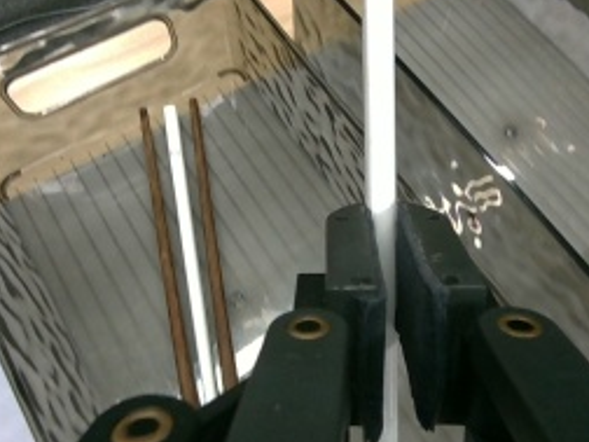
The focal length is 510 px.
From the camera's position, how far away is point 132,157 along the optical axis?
28.9 cm

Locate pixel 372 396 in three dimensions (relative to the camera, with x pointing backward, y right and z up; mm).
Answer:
(-78, 12, -27)

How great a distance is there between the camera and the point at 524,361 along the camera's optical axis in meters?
0.060

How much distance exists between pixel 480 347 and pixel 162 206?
0.749 feet

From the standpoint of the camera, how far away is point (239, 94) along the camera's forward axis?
1.001 feet

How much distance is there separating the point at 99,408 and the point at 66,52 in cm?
16.2

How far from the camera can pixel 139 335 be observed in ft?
0.816

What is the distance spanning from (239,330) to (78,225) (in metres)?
0.101

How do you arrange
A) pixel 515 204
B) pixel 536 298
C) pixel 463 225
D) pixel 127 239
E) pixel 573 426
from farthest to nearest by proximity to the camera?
1. pixel 127 239
2. pixel 463 225
3. pixel 536 298
4. pixel 515 204
5. pixel 573 426

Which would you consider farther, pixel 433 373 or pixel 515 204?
pixel 515 204

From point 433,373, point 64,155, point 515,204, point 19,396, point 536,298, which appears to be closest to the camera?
point 433,373

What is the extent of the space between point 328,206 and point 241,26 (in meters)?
0.106

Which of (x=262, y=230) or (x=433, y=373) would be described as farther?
(x=262, y=230)

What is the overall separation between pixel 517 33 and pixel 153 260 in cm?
27.0

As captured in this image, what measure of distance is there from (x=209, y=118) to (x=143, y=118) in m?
0.036

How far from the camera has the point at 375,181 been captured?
0.301 ft

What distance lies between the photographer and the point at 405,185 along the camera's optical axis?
276mm

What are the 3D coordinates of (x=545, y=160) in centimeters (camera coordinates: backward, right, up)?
(-28.5, 14.7, 3.6)

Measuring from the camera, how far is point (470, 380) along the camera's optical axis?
0.239ft

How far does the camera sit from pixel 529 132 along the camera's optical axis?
0.293 m

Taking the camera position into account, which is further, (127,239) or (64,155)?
(64,155)

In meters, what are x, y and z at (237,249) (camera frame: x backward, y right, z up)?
(-0.265, -0.029, -0.014)

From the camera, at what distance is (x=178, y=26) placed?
26.3 centimetres
